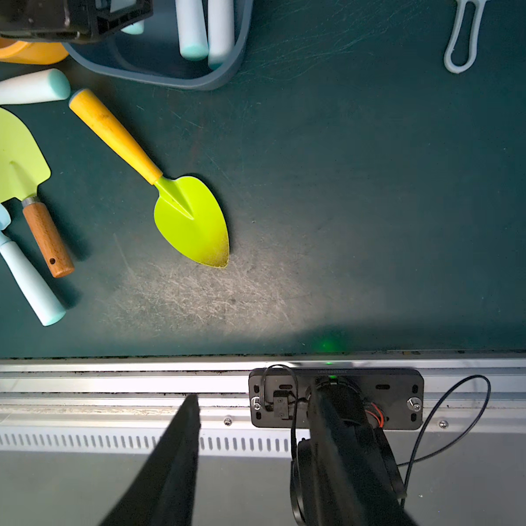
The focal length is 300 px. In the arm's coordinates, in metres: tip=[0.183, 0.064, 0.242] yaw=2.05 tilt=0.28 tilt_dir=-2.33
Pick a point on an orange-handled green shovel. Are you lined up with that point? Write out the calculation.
Orange-handled green shovel: pixel (191, 224)
Spot straight below the gripper: (274, 252)
Gap right in the image ≈ -0.091 m
Gap up in the image ≈ 0.028 m
Image right, in the arm's axes = (cos(yaw), sin(yaw)) = (cos(2.05), sin(2.05)) = (-0.461, 0.887)
Image up, in the arm's axes = (-sin(yaw), cos(yaw)) = (-0.887, -0.461)
Move = gap right * image right + gap up * image up = -0.091 * (-0.461, 0.887) + 0.028 * (-0.887, -0.461) = (0.017, -0.094) m
Goal = tip + move = (0.183, 0.064) + (0.017, -0.094) = (0.200, -0.030) m
Distance to move = sqrt(0.017^2 + (-0.094)^2) = 0.096 m
Lined up (within 0.02 m)? 0.096 >= 0.02, so no
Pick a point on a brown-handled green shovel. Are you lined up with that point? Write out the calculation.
Brown-handled green shovel: pixel (6, 154)
Spot straight below the gripper: (274, 252)
Gap right in the image ≈ -0.298 m
Gap up in the image ≈ 0.097 m
Image right, in the arm's axes = (cos(yaw), sin(yaw)) = (cos(2.05), sin(2.05)) = (-0.461, 0.887)
Image up, in the arm's axes = (-sin(yaw), cos(yaw)) = (-0.887, -0.461)
Move = gap right * image right + gap up * image up = -0.298 * (-0.461, 0.887) + 0.097 * (-0.887, -0.461) = (0.051, -0.309) m
Goal = tip + move = (0.183, 0.064) + (0.051, -0.309) = (0.234, -0.245) m
Distance to move = sqrt(0.051^2 + (-0.309)^2) = 0.313 m
Lined up (within 0.02 m)? 0.313 >= 0.02, so no
